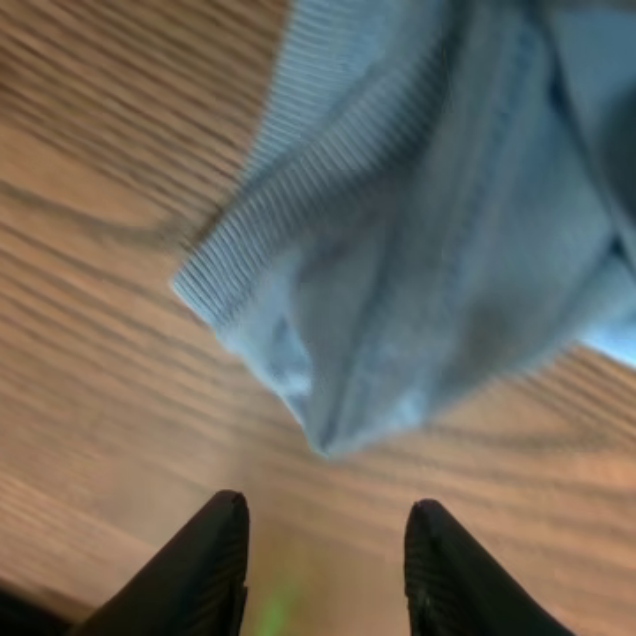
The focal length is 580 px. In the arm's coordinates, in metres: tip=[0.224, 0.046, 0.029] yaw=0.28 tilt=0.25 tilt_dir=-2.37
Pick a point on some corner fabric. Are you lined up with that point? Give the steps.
Corner fabric: pixel (550, 175)
Spot straight below the gripper: (360, 397)
Error right in the image ~ 0.029 m
Error up in the image ~ 0.050 m
Image right, in the arm's axes = (cos(yaw), sin(yaw)) = (cos(0.28), sin(0.28)) = (0.961, 0.276)
Image up, in the arm's axes = (-sin(yaw), cos(yaw)) = (-0.276, 0.961)
Move = error right * image right + error up * image up = 0.029 * (0.961, 0.276) + 0.050 * (-0.276, 0.961) = (0.014, 0.056) m
New position = tip + move = (0.224, 0.046) + (0.014, 0.056) = (0.238, 0.102) m
Length of the move = sqrt(0.014**2 + 0.056**2) = 0.058 m
Lined up (within 0.02 m)? 0.058 >= 0.02, so no
